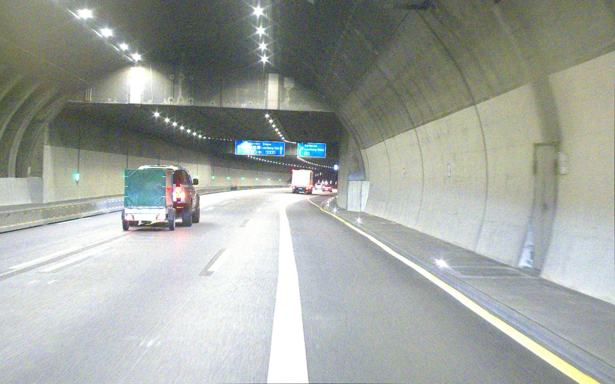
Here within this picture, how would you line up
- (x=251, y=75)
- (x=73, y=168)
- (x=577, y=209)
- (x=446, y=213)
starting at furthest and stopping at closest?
(x=73, y=168) → (x=251, y=75) → (x=446, y=213) → (x=577, y=209)

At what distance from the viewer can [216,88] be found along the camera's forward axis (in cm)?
5588

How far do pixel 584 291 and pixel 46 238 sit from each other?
16.0 metres

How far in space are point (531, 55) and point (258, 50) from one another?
37236 mm

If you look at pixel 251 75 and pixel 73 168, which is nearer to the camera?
pixel 251 75

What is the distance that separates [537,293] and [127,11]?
29560mm

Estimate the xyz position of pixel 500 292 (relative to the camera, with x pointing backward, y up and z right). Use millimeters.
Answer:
(-15276, -1440, 2709)

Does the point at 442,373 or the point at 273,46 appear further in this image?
the point at 273,46

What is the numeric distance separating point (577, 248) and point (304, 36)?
26.0 m

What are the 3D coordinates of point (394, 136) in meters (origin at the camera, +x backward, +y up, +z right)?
(-40.96, 1.92, 3.33)

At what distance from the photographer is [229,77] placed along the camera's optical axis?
5584 cm

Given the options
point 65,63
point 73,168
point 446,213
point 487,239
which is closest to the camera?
point 487,239

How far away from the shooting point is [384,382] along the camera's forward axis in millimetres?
8575

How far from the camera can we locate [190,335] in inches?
427

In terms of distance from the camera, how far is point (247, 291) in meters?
15.5

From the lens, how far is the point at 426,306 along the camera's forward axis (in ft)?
45.4

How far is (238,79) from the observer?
55856 millimetres

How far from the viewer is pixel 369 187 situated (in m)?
52.8

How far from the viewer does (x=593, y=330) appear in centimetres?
1130

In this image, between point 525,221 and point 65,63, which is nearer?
point 525,221

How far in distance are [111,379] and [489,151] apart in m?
15.4

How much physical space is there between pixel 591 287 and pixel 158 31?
3628 centimetres

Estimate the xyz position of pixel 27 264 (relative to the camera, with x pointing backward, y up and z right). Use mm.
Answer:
(-19077, -1322, -4829)
